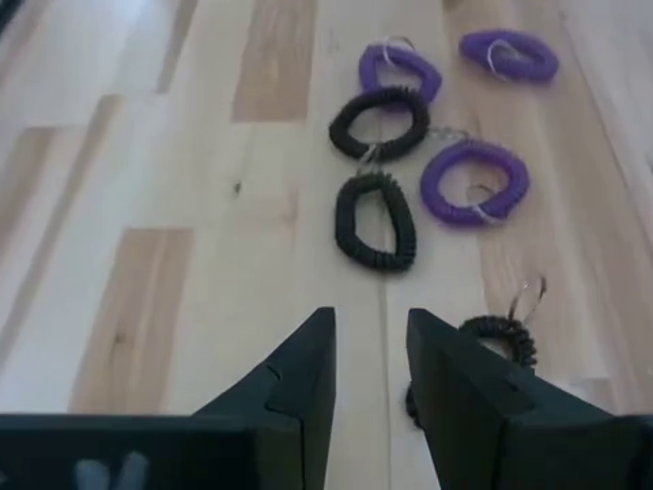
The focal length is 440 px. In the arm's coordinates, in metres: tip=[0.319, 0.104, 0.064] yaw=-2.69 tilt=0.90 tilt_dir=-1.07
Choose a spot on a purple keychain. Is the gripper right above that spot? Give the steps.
Purple keychain: pixel (489, 213)
Spot straight below the gripper: (366, 396)
Error right in the image ~ 0.062 m
Error up in the image ~ 0.084 m
Image right, in the arm's axes = (cos(yaw), sin(yaw)) = (cos(-2.69), sin(-2.69)) = (-0.900, -0.436)
Image up, in the arm's axes = (-sin(yaw), cos(yaw)) = (0.436, -0.900)
Move = error right * image right + error up * image up = 0.062 * (-0.900, -0.436) + 0.084 * (0.436, -0.900) = (-0.019, -0.103) m
Goal = tip + move = (0.319, 0.104) + (-0.019, -0.103) = (0.300, 0.001) m
Length of the move = sqrt((-0.019)**2 + (-0.103)**2) = 0.105 m
Lined up (within 0.02 m)? 0.105 >= 0.02, so no
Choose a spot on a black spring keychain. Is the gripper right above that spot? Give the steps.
Black spring keychain: pixel (374, 154)
Spot straight below the gripper: (366, 396)
Error right in the image ~ 0.009 m
Error up in the image ~ 0.124 m
Image right, in the arm's axes = (cos(yaw), sin(yaw)) = (cos(-2.69), sin(-2.69)) = (-0.900, -0.436)
Image up, in the arm's axes = (-sin(yaw), cos(yaw)) = (0.436, -0.900)
Move = error right * image right + error up * image up = 0.009 * (-0.900, -0.436) + 0.124 * (0.436, -0.900) = (0.046, -0.116) m
Goal = tip + move = (0.319, 0.104) + (0.046, -0.116) = (0.365, -0.012) m
Length of the move = sqrt(0.046**2 + (-0.116)**2) = 0.125 m
Lined up (within 0.02 m)? 0.125 >= 0.02, so no
